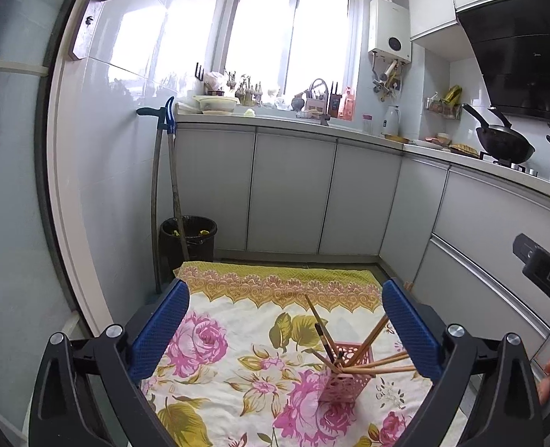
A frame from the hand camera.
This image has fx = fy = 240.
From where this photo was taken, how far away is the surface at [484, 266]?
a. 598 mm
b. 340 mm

a

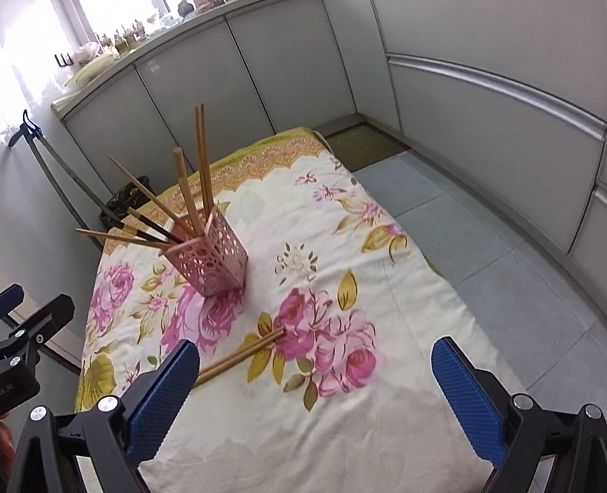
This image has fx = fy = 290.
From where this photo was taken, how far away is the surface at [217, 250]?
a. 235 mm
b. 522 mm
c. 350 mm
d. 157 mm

c

